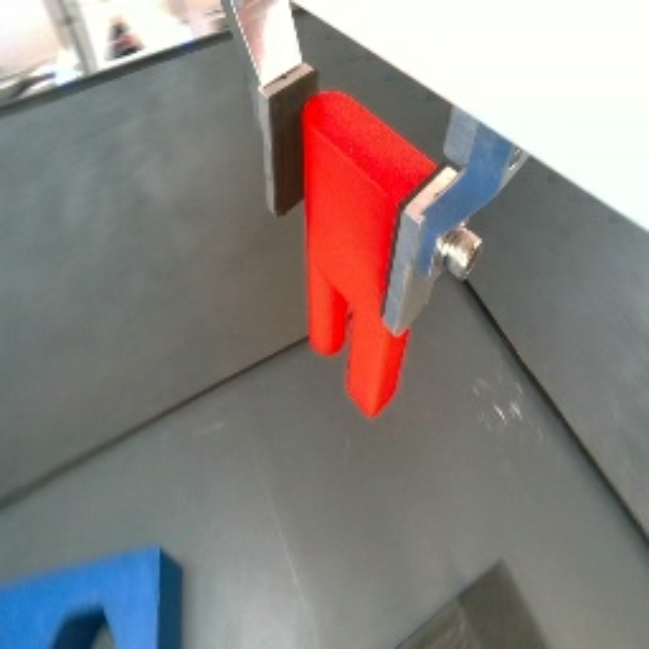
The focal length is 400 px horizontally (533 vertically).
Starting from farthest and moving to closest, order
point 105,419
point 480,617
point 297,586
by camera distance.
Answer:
point 105,419
point 297,586
point 480,617

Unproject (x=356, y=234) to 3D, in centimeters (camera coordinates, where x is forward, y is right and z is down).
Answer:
(14.3, 1.4, -2.5)

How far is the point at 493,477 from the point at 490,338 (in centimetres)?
10.8

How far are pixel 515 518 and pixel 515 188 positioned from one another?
233 mm

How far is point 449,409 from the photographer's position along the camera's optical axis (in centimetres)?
35.9

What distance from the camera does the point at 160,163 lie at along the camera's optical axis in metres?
0.33

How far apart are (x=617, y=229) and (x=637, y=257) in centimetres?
2.4

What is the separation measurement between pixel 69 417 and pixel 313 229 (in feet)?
0.91

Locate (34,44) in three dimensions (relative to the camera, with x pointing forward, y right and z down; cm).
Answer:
(64.3, -46.2, -34.6)

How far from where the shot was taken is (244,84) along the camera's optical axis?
33.9cm

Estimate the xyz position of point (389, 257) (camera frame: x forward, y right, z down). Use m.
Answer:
(0.124, 0.022, -0.016)

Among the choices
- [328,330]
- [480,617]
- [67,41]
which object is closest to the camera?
[328,330]

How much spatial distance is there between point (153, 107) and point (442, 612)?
36.6 centimetres

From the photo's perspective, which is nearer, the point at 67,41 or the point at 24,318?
the point at 24,318

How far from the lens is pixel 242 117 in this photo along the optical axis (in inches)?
13.46

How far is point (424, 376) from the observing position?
37.4cm

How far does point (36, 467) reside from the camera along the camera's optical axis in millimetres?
329

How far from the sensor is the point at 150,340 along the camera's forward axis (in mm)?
344

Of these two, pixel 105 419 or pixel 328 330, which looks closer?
pixel 328 330

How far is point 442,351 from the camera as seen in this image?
1.266 feet

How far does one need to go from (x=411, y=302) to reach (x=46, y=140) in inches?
12.23

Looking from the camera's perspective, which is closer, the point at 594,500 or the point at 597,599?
the point at 597,599

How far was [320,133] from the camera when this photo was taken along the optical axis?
137mm
